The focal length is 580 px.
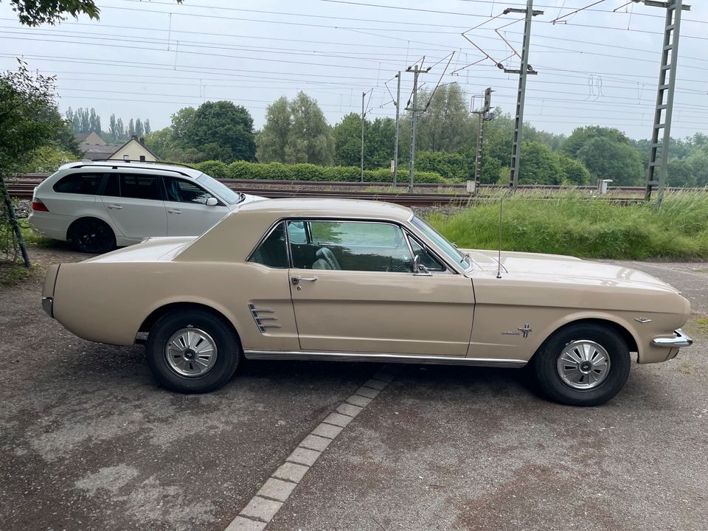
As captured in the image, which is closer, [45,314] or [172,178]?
[45,314]

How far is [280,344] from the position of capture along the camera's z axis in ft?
15.0

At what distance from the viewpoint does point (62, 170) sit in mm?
10242

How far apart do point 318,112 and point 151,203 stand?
55.4 meters

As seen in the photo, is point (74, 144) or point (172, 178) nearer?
point (172, 178)

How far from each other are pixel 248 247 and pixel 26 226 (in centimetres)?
859

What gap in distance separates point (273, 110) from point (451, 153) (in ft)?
70.9

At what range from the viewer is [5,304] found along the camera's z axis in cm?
704

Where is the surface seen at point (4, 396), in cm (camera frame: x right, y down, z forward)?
(-273, 102, 456)

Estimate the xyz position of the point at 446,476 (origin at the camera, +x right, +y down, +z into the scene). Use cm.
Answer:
(57, 129, 359)

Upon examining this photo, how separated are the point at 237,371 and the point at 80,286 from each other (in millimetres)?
1478

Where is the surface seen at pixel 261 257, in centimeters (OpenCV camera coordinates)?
(-73, -6, 459)

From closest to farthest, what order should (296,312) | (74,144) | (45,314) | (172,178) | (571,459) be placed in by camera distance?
(571,459) → (296,312) → (45,314) → (172,178) → (74,144)

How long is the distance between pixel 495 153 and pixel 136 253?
6279 centimetres

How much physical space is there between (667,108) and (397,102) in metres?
21.5

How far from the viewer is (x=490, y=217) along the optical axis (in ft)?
42.6

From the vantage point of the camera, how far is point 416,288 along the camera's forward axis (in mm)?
4445

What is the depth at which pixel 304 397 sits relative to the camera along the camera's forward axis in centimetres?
468

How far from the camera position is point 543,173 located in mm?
55906

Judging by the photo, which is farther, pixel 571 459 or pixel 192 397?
pixel 192 397

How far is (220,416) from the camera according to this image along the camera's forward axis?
430 cm

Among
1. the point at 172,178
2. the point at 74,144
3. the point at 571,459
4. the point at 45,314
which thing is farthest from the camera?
the point at 74,144

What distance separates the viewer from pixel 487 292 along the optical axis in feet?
14.6
